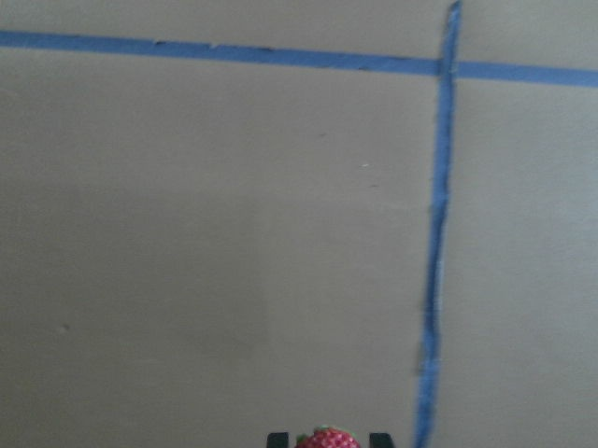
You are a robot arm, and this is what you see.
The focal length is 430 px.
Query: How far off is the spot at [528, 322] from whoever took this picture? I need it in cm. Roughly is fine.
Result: 23 centimeters
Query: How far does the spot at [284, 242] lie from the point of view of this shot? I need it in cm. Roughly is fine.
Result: 24 centimeters
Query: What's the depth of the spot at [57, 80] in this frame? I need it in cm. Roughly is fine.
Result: 24 centimeters
